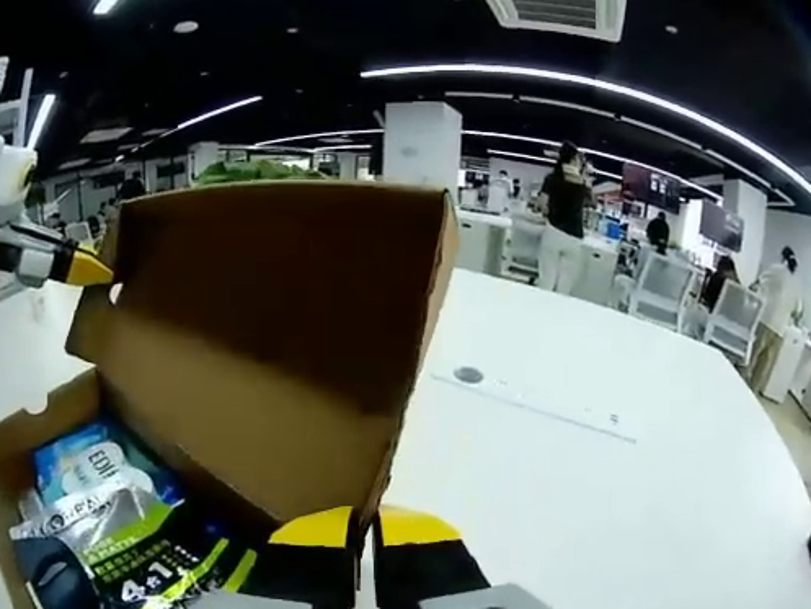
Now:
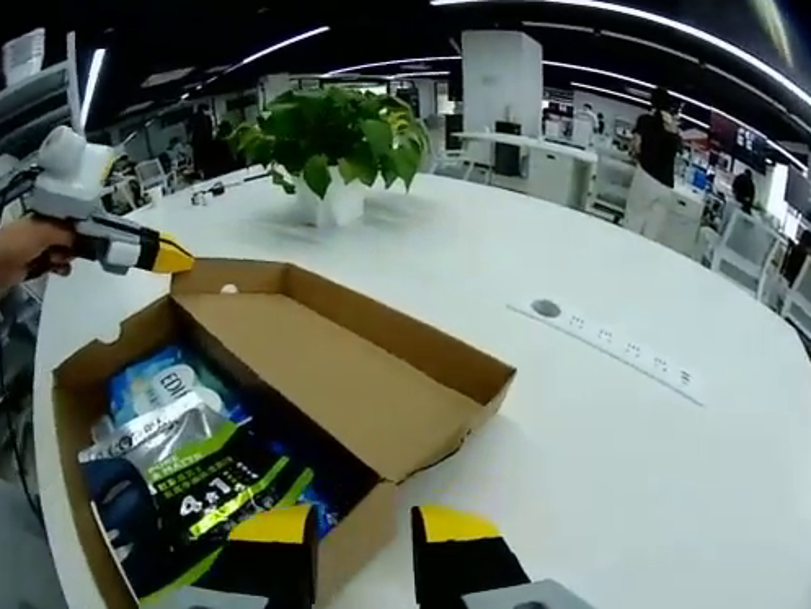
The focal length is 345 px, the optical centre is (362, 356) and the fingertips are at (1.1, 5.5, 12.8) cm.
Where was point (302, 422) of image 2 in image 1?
[235, 503]
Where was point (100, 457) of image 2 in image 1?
[32, 536]
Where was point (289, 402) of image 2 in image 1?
[220, 482]
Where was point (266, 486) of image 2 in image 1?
[208, 569]
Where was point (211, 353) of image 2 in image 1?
[137, 431]
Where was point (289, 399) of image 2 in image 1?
[219, 478]
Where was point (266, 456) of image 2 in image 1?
[205, 538]
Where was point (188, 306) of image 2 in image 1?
[112, 375]
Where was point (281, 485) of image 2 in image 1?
[224, 568]
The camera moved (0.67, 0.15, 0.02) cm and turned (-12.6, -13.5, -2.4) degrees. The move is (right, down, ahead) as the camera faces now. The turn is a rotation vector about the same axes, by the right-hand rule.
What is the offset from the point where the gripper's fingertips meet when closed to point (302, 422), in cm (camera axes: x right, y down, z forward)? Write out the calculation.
Match in image 1: (235, 503)
Lens distortion: too large to triangulate
Depth ≈ 18.9 cm
Right of the camera = (x − centre x) × depth ÷ focal length = (302 − 362) × 18.9 ÷ 345 = -3.3 cm
Down from the camera = (y − centre y) × depth ÷ focal length = (422 − 356) × 18.9 ÷ 345 = 3.6 cm
From the fingertips = (right, down, depth) − fingertips = (-3.3, 3.6, 18.9) − (1.1, 5.5, 12.8) = (-4.4, -1.9, 6.1) cm
Between the fingers? no
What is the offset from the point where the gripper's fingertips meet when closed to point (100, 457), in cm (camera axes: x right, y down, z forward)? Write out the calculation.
Match in image 1: (32, 536)
Lens distortion: too large to triangulate
Depth ≈ 19.2 cm
Right of the camera ≈ -19.4 cm
Down from the camera ≈ 7.5 cm
From the fingertips = (right, down, depth) − fingertips = (-19.4, 7.5, 19.2) − (1.1, 5.5, 12.8) = (-20.5, 2.0, 6.4) cm
Between the fingers? no
